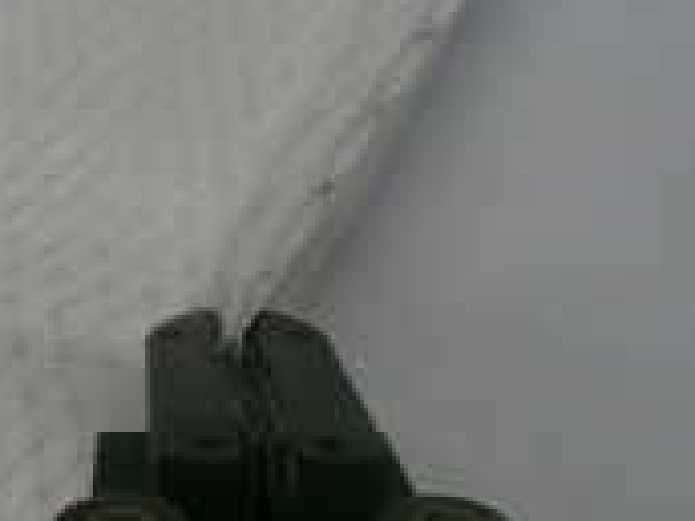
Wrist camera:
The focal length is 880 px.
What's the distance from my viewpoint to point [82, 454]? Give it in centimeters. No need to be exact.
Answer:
11 cm.
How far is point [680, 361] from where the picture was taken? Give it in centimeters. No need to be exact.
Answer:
14 cm.
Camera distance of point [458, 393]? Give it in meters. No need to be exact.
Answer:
0.14 m.
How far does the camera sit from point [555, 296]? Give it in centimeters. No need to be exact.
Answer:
14 cm.
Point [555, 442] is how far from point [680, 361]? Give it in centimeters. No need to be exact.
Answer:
2 cm.
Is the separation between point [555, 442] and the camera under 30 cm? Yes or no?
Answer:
Yes.
